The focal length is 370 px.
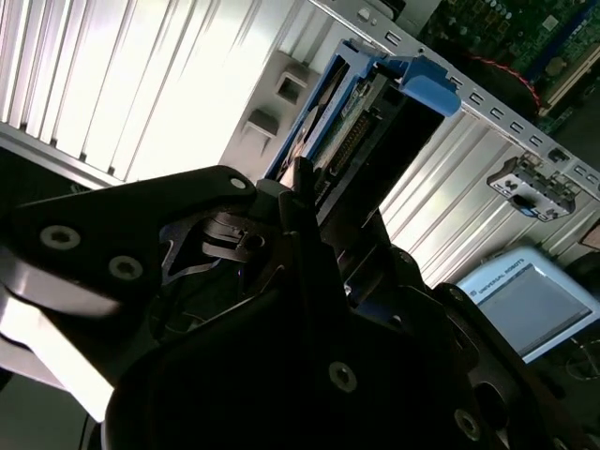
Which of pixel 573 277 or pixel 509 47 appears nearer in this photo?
pixel 509 47

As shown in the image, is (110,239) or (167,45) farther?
(167,45)

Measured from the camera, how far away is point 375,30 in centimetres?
26.4

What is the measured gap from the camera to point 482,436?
0.230 feet

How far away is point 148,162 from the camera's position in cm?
50.4

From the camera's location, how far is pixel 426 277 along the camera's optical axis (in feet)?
1.964

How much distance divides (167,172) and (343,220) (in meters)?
0.428

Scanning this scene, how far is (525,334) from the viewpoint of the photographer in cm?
61.0

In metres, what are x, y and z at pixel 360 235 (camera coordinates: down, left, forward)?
(0.005, -0.023, 0.136)

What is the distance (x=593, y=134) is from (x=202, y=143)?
46.2cm

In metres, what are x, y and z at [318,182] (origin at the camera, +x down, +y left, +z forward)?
(-0.015, -0.007, 0.138)

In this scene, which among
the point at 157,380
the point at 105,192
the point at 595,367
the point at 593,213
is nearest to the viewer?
the point at 157,380

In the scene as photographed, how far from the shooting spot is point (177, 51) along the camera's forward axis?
0.431m

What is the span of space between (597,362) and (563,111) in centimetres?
190.7

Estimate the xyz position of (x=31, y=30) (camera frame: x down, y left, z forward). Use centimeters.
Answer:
(-22.1, 30.7, 42.1)

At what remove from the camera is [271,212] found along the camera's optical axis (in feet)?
0.383

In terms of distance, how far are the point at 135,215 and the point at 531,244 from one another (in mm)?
614

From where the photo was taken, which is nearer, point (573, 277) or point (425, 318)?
point (425, 318)

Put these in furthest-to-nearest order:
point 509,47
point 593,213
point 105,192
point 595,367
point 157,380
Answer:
point 595,367
point 593,213
point 509,47
point 105,192
point 157,380

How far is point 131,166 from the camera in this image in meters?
0.507

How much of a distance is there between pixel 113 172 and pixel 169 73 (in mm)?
165

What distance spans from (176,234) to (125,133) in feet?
1.483

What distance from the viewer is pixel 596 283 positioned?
56.4cm
